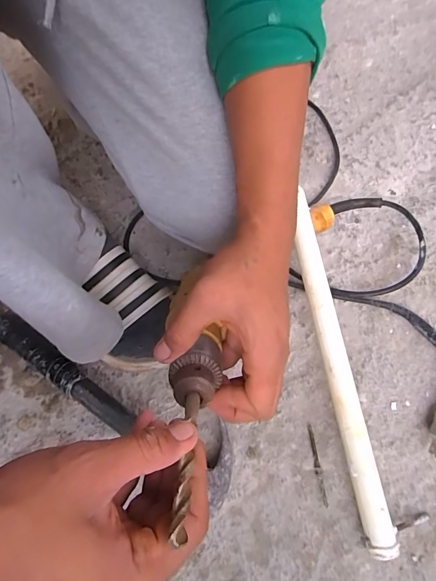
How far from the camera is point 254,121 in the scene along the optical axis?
0.28 m

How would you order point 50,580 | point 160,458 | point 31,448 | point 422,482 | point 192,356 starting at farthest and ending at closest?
1. point 31,448
2. point 422,482
3. point 192,356
4. point 160,458
5. point 50,580

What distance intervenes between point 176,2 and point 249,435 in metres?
0.41

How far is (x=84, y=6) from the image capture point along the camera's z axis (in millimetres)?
274

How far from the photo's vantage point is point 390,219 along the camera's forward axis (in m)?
0.51

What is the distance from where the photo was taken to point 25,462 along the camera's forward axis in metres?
0.18

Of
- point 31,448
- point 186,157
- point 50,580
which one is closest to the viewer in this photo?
point 50,580

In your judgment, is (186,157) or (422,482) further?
(422,482)

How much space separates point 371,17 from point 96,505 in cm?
85.2

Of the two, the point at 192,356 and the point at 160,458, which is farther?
the point at 192,356

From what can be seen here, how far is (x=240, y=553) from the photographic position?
14.12 inches

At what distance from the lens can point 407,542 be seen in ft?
1.15

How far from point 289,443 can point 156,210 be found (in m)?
0.28

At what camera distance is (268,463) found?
0.39 meters

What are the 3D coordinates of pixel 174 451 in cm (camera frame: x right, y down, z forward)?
(-2.4, 9.0, 21.1)

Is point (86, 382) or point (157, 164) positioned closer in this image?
point (157, 164)

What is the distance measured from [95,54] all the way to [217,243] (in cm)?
18.9

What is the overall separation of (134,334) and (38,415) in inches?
5.82

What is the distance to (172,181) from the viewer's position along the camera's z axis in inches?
13.73

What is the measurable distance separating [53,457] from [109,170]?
50.7 cm

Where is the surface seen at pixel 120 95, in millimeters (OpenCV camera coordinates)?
(-82, -164, 316)

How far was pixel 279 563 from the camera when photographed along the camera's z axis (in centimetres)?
35.1

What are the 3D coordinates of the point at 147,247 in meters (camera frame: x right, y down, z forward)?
(-0.097, -0.060, 0.522)
